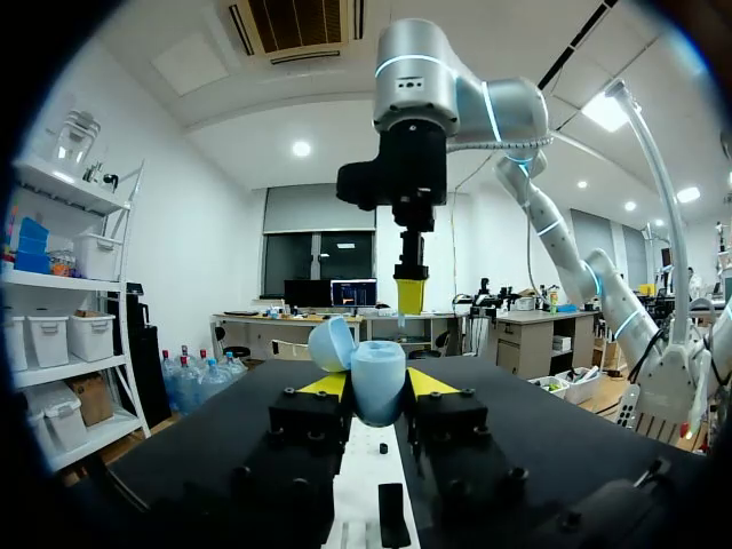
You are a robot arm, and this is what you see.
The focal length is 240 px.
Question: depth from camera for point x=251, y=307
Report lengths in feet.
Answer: approximately 9.6 ft

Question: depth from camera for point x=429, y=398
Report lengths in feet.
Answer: approximately 0.3 ft

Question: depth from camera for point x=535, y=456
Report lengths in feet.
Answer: approximately 0.6 ft

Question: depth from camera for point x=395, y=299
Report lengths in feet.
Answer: approximately 9.8 ft

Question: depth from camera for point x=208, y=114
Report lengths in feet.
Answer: approximately 4.5 ft

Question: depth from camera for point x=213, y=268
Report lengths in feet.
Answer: approximately 7.4 ft

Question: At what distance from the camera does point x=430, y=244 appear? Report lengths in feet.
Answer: approximately 10.1 ft

